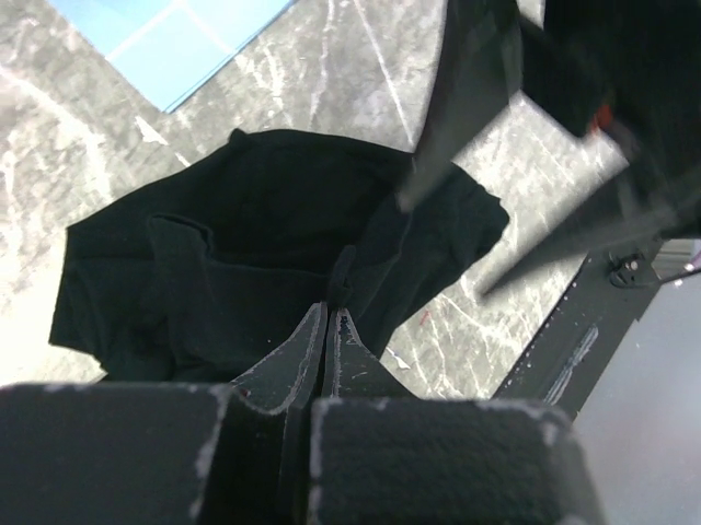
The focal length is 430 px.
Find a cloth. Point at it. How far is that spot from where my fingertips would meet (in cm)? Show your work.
Where the fingertips would meet: at (331, 316), depth ~ 14.9 cm
Cloth: at (188, 278), depth ~ 31.6 cm
Forward = object depth - fingertip depth = 31.6 - 14.9 = 16.7 cm
Right of the fingertips ~ -11.2 cm
Down from the fingertips ~ -0.8 cm
Total distance = sqrt(forward**2 + right**2 + down**2) = sqrt(16.7**2 + (-11.2)**2 + (-0.8)**2) = 20.1 cm
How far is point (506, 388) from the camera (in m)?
0.473
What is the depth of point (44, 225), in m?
0.299
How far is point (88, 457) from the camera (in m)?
0.030
